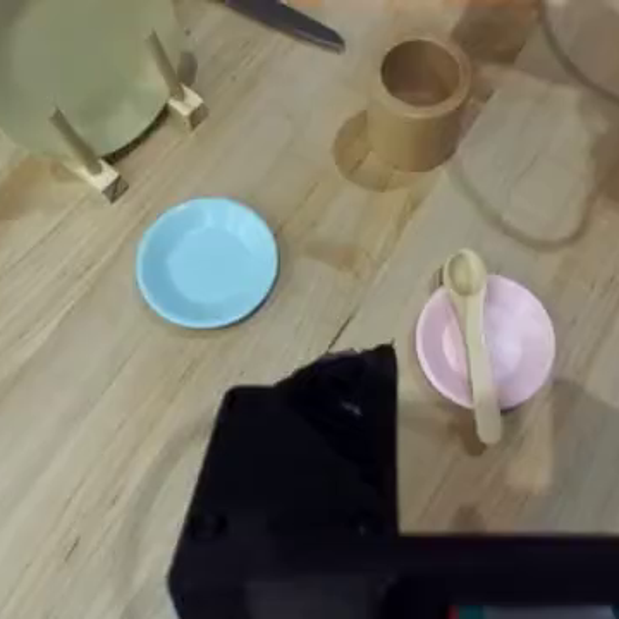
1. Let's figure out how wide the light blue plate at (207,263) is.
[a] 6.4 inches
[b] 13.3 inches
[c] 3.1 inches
c
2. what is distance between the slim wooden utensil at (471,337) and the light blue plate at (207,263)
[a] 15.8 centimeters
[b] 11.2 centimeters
a
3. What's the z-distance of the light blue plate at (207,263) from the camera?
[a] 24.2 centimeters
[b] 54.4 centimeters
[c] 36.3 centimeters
c
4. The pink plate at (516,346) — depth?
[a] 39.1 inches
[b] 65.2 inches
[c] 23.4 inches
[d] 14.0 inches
d
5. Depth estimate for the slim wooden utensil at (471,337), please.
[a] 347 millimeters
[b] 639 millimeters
a
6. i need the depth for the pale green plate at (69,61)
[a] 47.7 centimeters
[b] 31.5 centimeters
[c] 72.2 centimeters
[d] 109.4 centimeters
b
